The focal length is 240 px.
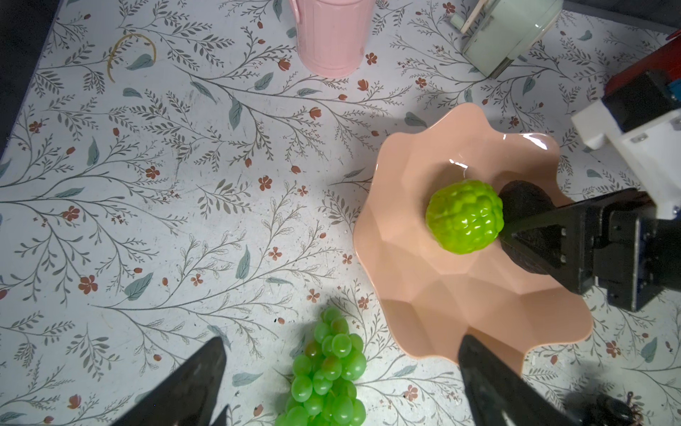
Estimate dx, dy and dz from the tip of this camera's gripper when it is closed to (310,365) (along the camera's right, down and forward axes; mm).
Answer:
(-28, 84, 133)

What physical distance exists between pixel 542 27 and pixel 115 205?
50.5 centimetres

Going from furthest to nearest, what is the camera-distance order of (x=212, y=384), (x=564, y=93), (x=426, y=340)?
(x=564, y=93) > (x=426, y=340) > (x=212, y=384)

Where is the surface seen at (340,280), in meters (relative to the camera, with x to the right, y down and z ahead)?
(0.000, 0.072, 0.276)

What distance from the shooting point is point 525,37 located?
27.1cm

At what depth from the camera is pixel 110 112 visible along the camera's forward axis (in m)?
0.282

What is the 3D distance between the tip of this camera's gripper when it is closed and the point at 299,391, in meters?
0.153

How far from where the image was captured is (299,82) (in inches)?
12.20

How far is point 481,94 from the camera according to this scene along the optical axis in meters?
0.332

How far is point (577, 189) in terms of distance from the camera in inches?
12.69

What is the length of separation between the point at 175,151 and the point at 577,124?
1.287 feet

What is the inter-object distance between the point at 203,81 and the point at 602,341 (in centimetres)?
57.6

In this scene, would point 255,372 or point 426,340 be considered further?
point 255,372

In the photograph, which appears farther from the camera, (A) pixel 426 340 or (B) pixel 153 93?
(B) pixel 153 93

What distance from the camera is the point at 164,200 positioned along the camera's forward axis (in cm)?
27.2

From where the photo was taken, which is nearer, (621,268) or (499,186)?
(621,268)

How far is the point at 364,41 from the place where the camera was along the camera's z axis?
287 millimetres

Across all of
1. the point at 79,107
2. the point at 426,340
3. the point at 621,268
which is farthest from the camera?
the point at 79,107

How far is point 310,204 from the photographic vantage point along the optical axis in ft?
0.941

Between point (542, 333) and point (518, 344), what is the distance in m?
0.026

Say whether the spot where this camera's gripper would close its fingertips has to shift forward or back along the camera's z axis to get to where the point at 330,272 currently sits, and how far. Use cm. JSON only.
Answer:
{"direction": "forward", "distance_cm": 18.3}

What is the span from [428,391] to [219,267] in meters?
0.267

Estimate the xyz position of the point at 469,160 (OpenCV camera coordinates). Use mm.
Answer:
(152, -58, 283)

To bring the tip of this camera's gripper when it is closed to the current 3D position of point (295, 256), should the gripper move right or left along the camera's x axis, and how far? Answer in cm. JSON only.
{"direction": "left", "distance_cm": 5.1}

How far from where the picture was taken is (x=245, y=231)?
27.5 centimetres

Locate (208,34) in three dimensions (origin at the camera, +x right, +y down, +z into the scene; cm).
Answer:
(-17.1, -21.6, 30.9)

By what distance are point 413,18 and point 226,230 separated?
36.9cm
